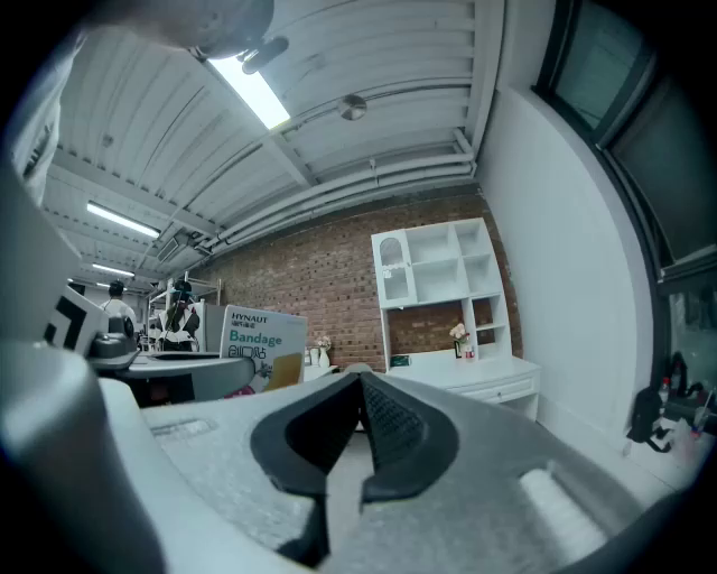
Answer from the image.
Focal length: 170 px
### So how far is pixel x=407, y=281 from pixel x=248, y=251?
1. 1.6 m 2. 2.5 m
2

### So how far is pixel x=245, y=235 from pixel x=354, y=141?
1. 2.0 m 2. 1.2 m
1

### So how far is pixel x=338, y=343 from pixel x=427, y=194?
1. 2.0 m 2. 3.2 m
1

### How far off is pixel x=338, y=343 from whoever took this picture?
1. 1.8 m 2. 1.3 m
1

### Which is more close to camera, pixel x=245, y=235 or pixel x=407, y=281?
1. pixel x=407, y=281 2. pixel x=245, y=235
1

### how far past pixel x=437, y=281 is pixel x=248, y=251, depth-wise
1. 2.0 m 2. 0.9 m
2

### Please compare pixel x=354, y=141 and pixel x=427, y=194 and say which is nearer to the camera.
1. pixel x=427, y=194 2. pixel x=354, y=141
2

